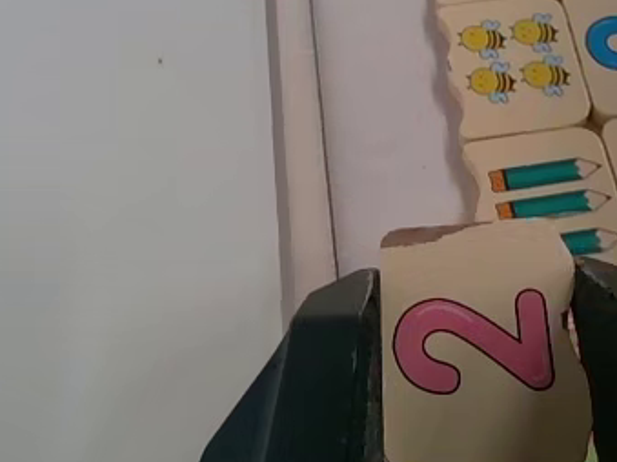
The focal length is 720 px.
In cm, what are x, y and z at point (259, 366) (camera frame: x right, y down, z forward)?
(-0.9, 2.5, 13.4)

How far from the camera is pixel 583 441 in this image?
87 millimetres

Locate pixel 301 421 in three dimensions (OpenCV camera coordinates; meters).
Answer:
(-0.001, 0.018, 0.068)

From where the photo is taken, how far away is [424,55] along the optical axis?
6.16 inches

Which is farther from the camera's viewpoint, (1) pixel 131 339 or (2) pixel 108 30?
(2) pixel 108 30

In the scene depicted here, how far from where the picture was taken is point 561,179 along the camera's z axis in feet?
0.445

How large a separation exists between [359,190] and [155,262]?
43 mm

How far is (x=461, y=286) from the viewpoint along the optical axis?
0.311 ft

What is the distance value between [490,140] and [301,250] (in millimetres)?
44

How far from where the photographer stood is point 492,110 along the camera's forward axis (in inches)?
5.74

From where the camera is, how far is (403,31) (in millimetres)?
160

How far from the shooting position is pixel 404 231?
0.102m

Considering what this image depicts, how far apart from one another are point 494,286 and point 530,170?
0.169 ft

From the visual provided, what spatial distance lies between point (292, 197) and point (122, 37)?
62 mm

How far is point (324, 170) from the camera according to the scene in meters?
0.148

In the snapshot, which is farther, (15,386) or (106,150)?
(106,150)

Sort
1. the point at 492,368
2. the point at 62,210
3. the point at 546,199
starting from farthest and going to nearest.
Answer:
1. the point at 62,210
2. the point at 546,199
3. the point at 492,368

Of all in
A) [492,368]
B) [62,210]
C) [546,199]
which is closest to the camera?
[492,368]

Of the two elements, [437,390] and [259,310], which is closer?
[437,390]

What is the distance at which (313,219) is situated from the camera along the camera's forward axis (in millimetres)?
144

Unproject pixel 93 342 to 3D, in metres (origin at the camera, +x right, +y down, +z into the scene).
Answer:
(-0.040, 0.021, 0.142)
